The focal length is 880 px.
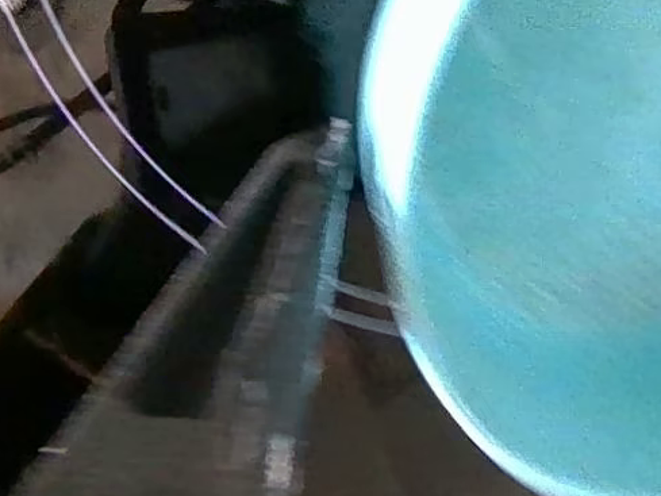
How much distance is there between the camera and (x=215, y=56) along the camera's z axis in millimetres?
166

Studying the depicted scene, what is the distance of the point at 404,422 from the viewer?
0.218 metres

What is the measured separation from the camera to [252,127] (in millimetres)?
169

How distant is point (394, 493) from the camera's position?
217mm
